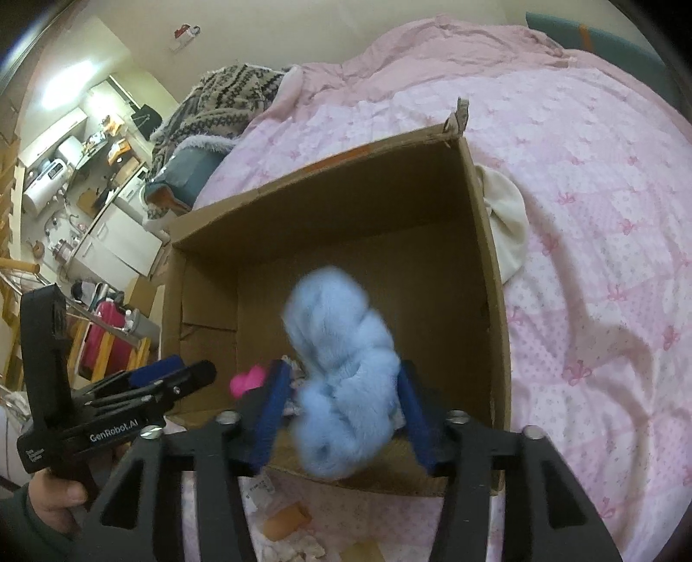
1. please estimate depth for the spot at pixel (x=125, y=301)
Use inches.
64.8 in
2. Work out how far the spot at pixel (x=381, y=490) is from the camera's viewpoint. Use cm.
11.0 cm
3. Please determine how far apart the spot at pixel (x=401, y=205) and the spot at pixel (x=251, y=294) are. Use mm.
206 mm
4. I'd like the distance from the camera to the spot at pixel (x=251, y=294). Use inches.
12.2 in
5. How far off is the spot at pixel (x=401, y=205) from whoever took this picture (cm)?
19.2 cm
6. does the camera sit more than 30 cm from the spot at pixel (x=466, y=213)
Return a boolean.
False
